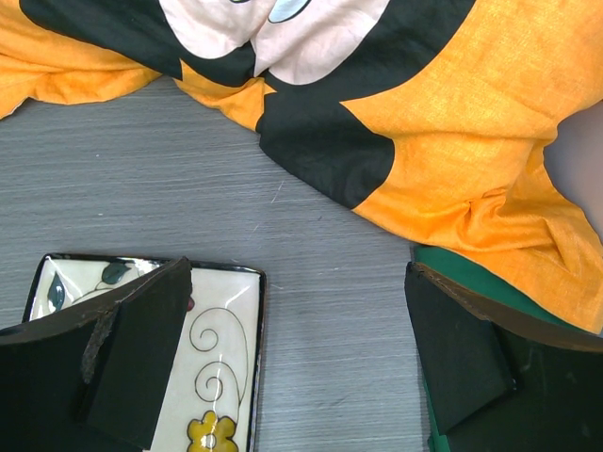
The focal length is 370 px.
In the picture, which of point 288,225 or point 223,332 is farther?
point 288,225

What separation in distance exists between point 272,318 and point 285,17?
25.9 centimetres

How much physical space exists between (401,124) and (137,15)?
233 mm

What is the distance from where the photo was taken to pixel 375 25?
266 millimetres

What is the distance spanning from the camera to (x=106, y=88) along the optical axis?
39.2cm

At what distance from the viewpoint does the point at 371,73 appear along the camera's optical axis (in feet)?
0.943

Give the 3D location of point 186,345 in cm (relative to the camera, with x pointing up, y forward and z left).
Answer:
(-10.8, 33.0, 10.5)

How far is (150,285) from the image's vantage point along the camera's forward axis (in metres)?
0.111

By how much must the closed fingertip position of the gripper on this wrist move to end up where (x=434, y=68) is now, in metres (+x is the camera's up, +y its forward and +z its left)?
(0.131, 0.115, -0.098)

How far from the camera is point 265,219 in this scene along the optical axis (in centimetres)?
36.7

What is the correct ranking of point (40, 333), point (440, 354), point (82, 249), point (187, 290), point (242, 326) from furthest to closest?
point (82, 249) → point (242, 326) → point (187, 290) → point (440, 354) → point (40, 333)

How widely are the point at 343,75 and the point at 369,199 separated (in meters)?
0.111

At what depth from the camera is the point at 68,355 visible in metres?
0.073

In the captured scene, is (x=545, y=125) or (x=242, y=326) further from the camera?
(x=242, y=326)

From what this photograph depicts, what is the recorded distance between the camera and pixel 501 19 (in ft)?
0.776

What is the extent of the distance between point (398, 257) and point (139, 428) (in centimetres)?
29.3

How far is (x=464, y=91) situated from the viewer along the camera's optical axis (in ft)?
0.852

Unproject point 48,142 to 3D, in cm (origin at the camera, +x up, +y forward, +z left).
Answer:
(8.7, 38.2, 26.6)

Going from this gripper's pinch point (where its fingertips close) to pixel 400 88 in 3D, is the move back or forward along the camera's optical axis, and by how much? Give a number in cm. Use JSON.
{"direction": "forward", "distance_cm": 12.8}

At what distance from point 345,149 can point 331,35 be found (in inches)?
3.73

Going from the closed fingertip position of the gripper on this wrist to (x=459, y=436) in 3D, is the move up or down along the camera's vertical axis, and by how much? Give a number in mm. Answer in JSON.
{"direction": "down", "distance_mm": 38}

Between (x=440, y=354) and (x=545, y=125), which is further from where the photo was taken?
(x=545, y=125)

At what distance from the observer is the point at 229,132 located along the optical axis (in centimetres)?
38.9

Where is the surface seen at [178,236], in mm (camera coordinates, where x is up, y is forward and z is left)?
(-11, 362, 122)

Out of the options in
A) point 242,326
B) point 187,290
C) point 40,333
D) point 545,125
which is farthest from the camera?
point 242,326

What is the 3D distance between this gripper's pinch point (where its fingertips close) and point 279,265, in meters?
0.210

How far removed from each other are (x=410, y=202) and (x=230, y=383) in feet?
0.747
